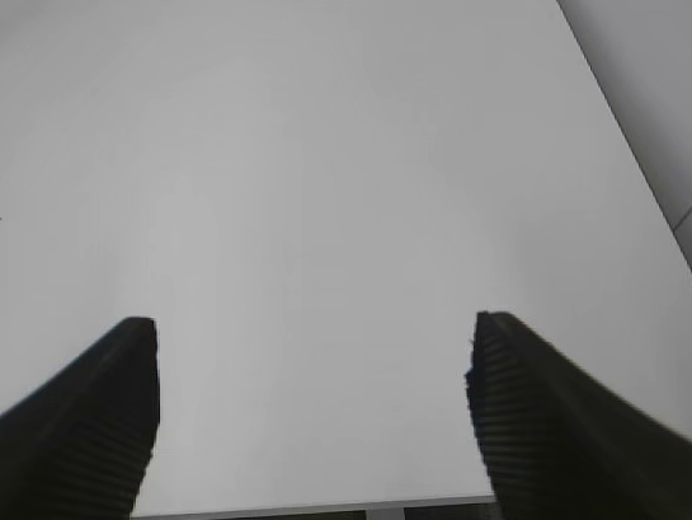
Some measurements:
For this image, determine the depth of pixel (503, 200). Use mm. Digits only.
442
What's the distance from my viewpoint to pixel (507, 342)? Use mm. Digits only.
105
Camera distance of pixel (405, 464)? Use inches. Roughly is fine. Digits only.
14
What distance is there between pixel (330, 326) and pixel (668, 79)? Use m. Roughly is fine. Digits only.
0.33
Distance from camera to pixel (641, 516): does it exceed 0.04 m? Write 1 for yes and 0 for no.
1
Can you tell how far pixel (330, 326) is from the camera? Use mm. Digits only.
387
